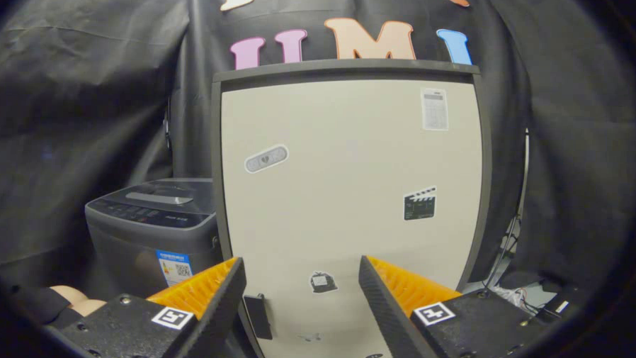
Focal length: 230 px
In three-dimensional space, how far apart are the top-loading washing machine at 154,242 and the tall cream refrigerator at 350,213? [cm]
That's roughly 29.5 centimetres.
How much distance separates the camera from the top-loading washing machine at 154,242? [cm]
Depth: 27.9 centimetres.
what is the distance from camera to pixel 143,160 minus the distance to pixel 387,243
[cm]
Roughly 42.1 centimetres.
Please tell me the depth of the tall cream refrigerator at 350,213 as seen from the camera. [cm]
Estimated at 26.5 centimetres.
